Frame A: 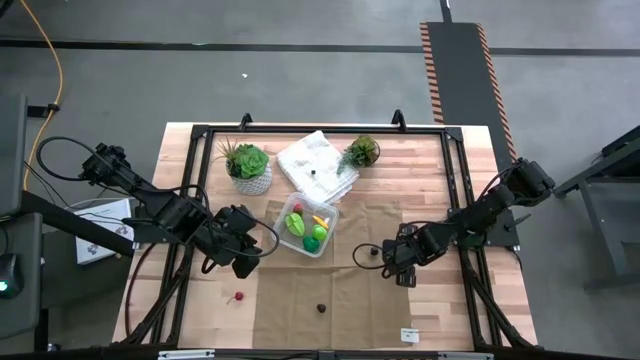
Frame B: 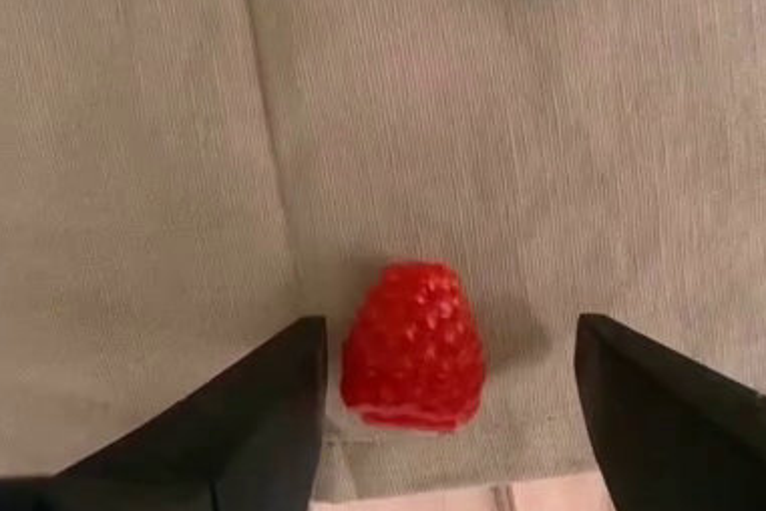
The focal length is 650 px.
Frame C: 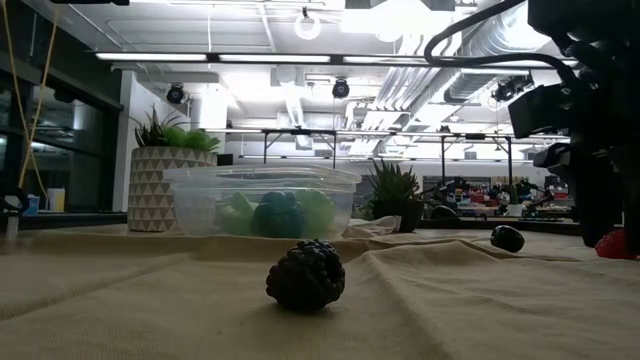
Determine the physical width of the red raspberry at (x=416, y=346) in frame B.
23mm
